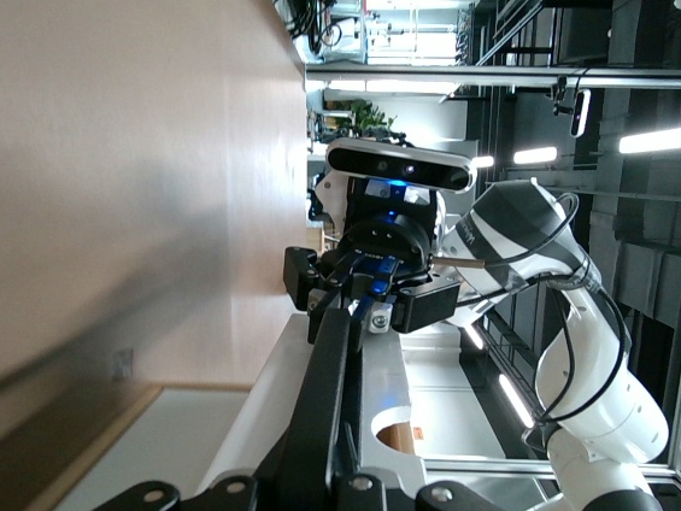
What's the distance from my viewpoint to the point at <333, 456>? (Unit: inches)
5in.
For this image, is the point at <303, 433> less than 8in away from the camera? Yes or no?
Yes.
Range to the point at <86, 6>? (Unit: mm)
Around 291mm.
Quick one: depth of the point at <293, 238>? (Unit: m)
The depth is 1.17m.
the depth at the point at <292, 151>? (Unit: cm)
113cm, roughly.
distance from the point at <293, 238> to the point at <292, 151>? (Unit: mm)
Looks like 210mm.
